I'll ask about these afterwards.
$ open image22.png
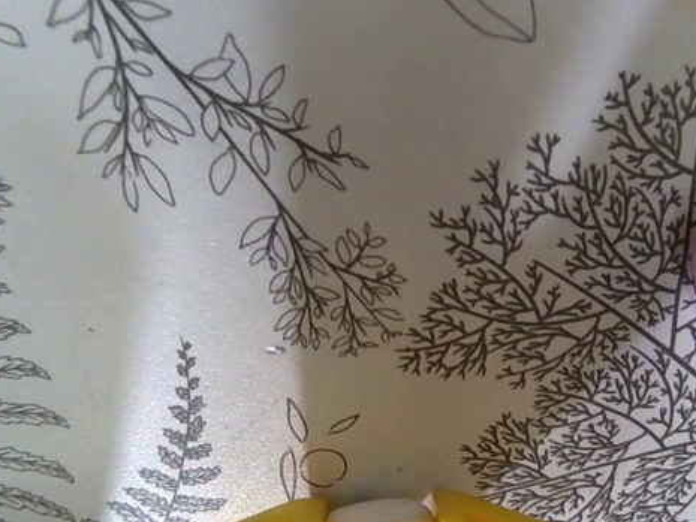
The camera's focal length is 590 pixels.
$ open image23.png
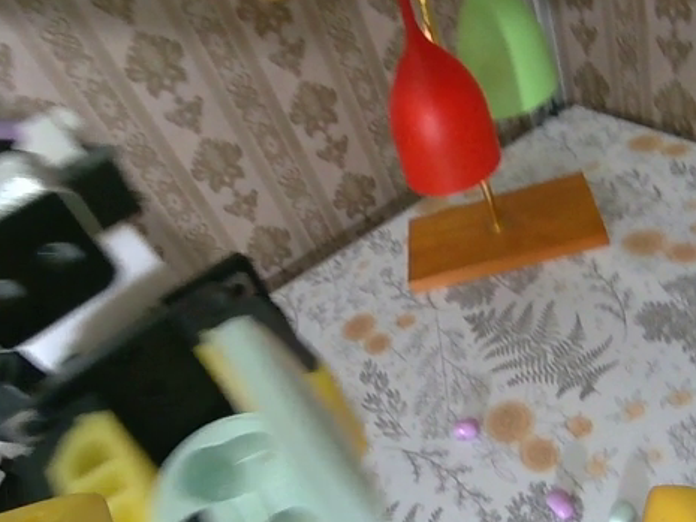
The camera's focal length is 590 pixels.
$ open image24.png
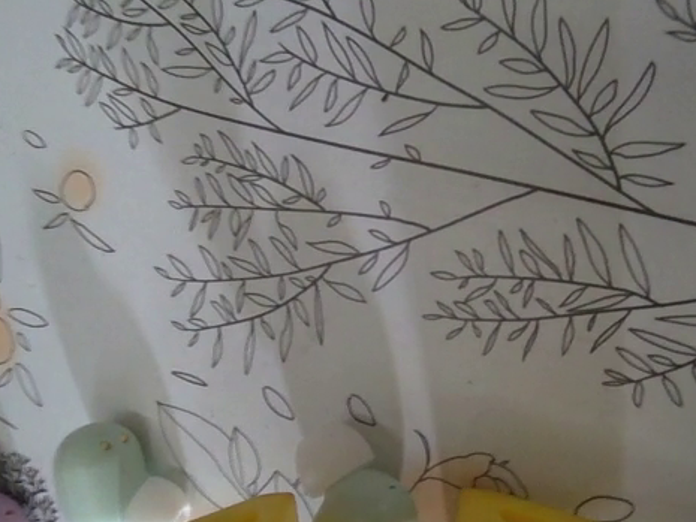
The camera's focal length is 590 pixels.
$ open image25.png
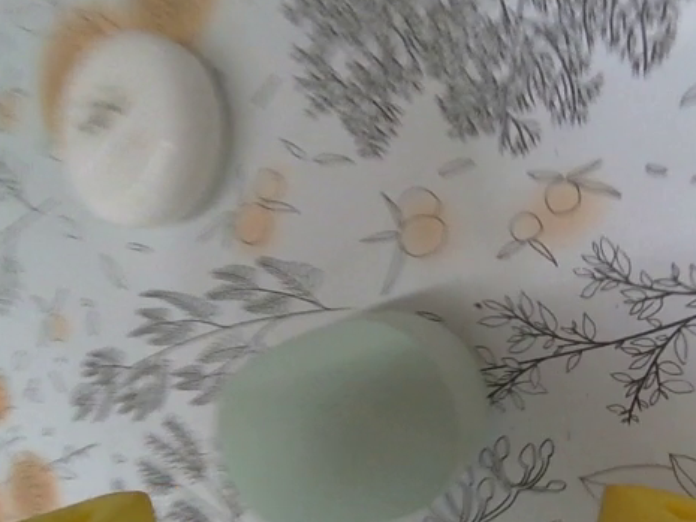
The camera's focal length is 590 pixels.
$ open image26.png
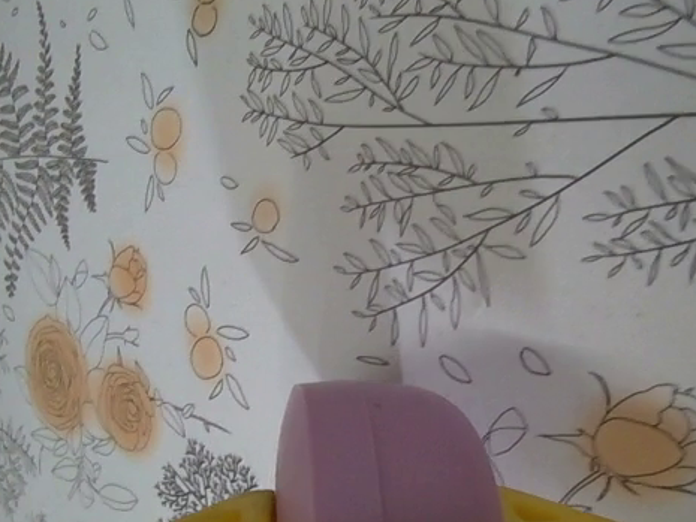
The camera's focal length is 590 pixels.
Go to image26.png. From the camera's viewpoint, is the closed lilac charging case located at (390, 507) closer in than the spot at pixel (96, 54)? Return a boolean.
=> true
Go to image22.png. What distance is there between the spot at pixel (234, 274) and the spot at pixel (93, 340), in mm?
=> 21 mm
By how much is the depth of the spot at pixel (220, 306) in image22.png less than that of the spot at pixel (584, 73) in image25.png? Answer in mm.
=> 37 mm
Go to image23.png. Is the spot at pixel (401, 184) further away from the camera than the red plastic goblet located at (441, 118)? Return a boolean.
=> true
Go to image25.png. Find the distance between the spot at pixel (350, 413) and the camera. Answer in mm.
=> 110 mm
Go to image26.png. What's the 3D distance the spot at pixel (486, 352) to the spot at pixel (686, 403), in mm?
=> 34 mm
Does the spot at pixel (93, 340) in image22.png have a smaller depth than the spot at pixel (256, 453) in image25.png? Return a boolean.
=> true
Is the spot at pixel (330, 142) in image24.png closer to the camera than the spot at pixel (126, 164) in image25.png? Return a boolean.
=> true
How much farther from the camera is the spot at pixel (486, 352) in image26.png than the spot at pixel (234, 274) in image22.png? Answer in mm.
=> 33 mm
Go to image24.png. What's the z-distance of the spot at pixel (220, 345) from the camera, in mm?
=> 106 mm
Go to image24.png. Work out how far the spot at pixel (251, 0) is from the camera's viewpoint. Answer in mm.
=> 98 mm
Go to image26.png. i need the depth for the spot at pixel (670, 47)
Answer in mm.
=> 87 mm
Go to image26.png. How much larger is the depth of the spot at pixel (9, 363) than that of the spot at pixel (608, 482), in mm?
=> 127 mm
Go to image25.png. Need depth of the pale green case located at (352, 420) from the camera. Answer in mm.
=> 110 mm
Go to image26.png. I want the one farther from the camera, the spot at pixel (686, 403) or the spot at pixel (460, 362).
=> the spot at pixel (460, 362)
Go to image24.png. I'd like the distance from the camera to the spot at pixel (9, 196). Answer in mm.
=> 124 mm
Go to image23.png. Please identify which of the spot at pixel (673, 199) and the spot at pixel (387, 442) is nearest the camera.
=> the spot at pixel (387, 442)
